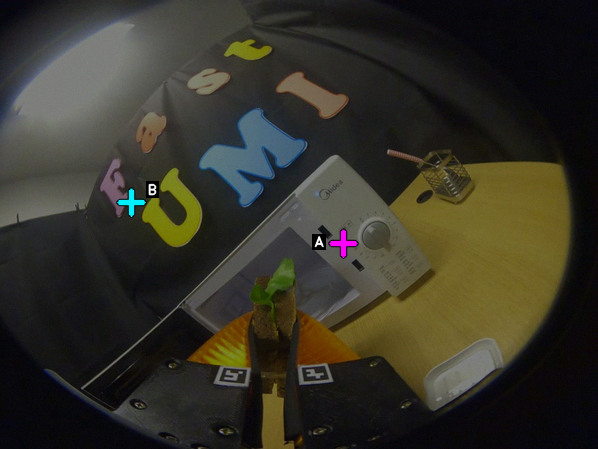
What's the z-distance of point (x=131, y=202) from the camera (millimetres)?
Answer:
763 millimeters
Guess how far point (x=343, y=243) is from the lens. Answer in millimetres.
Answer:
259 millimeters
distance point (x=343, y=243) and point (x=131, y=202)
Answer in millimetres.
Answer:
1027 millimeters
